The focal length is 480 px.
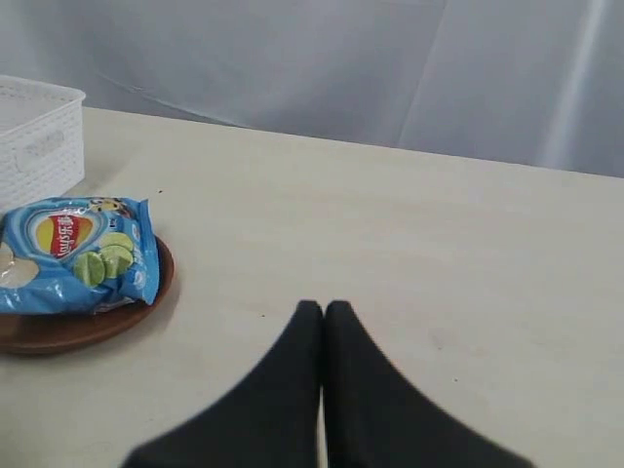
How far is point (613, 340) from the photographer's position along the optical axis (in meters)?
0.404

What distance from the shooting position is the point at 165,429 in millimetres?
285

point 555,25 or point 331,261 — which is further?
point 555,25

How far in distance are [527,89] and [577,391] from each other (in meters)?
0.660

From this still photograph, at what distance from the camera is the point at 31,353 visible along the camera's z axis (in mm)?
318

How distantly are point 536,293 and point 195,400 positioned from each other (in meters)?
0.317

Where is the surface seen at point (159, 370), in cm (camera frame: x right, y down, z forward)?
(-10.0, 10.2, 31.8)

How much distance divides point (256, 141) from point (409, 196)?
0.720 ft

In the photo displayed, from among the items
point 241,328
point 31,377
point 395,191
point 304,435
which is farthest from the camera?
point 395,191

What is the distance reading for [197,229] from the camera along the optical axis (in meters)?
0.463

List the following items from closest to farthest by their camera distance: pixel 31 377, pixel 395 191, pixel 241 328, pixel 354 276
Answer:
pixel 31 377 → pixel 241 328 → pixel 354 276 → pixel 395 191

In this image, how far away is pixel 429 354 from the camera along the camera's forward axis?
0.366m

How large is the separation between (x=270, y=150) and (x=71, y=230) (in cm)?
31.4

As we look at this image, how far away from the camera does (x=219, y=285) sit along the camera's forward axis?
1.312 ft

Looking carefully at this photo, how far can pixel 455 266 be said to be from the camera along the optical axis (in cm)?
46.6

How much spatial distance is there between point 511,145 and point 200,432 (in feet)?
3.184

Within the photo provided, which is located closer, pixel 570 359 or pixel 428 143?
pixel 570 359

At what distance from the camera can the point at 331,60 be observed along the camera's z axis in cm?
87.3

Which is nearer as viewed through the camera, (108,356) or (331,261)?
(108,356)

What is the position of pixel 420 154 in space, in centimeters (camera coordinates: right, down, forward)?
(15.6, -8.7, 68.5)

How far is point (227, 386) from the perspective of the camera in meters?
0.315

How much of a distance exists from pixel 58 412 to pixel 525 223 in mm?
486

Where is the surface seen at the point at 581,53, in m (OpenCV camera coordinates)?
(0.473, -0.284, 0.849)
